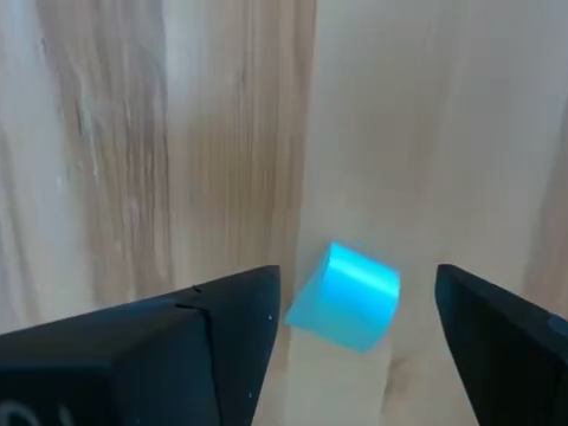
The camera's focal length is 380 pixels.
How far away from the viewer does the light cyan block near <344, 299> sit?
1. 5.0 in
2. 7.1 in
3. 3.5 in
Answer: 1. 5.0 in
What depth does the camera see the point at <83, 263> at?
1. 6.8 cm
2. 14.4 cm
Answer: 2. 14.4 cm
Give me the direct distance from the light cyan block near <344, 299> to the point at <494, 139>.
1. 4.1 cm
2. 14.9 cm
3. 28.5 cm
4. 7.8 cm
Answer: 4. 7.8 cm
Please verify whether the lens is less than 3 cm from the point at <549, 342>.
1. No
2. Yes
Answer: 1. No
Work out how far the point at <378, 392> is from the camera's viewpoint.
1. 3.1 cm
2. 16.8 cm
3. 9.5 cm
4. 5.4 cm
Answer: 2. 16.8 cm
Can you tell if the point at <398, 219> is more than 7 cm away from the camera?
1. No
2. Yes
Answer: 2. Yes
